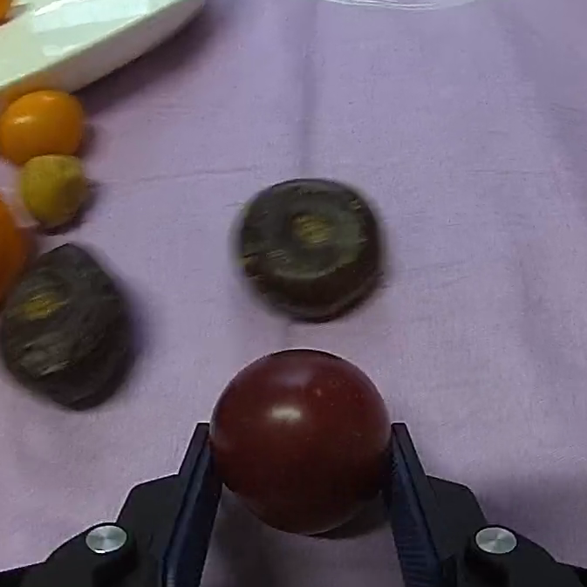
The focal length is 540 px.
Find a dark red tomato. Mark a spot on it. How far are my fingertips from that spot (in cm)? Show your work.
Where the fingertips would meet: at (307, 451), depth: about 12.9 cm
Dark red tomato: at (301, 438), depth: about 9.7 cm
Forward = object depth - fingertip depth = 9.7 - 12.9 = -3.2 cm
Right of the fingertips: about -0.1 cm
Down from the fingertips: about -1.2 cm
Distance = sqrt(forward^2 + right^2 + down^2) = sqrt((-3.2)^2 + (-0.1)^2 + (-1.2)^2) = 3.4 cm
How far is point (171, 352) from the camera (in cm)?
15.2
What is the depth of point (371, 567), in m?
0.113
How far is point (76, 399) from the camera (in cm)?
13.7
